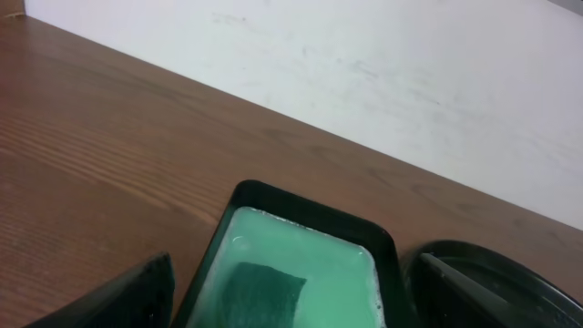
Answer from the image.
### Judge whether the spot at <183, 292> lies more than 19 cm away from the camera.
Yes.

### camera to the spot at <152, 43> distance pls
57.0 cm.

### What's the as-the-crow-flies distance from the spot at <456, 115> to the spot at <559, 103>?
18.5 cm.

### From where this photo was taken, how far away is the spot at <559, 103>?
55.5 cm.

### Looking at this photo, would you say the spot at <167, 43> is nearer to the camera than the spot at <32, 185>?
No.

### What's the depth of the spot at <456, 115> in this frame?
58.1 cm.

### Measure how far the spot at <152, 43> and the spot at <295, 167> are from each other.
38.1 cm.

### Guess how far the spot at <295, 167> is from the lens.
46.4 cm.

